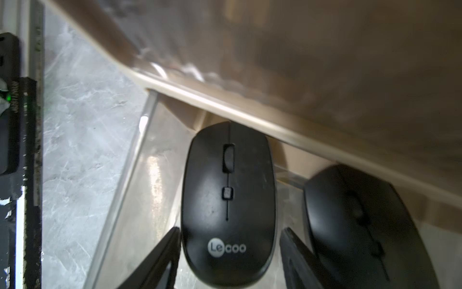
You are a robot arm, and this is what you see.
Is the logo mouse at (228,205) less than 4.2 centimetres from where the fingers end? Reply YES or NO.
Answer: YES
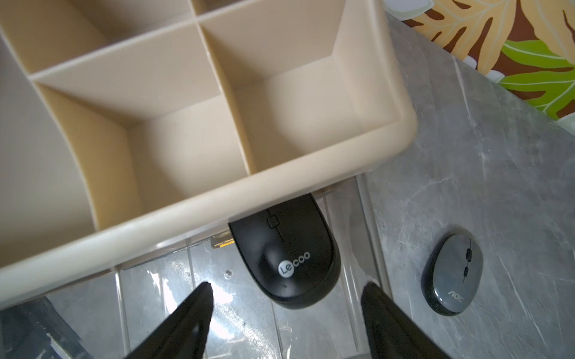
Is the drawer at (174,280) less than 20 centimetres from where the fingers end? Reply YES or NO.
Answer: NO
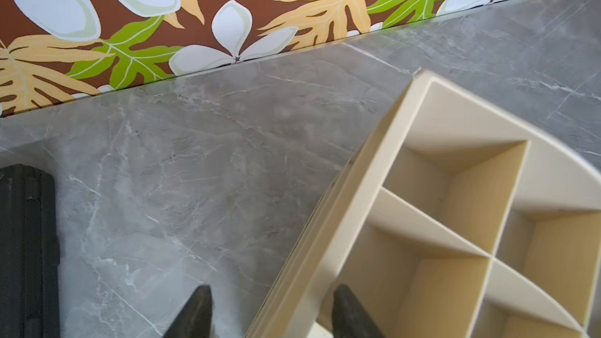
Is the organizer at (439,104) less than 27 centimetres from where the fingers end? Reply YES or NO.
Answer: YES
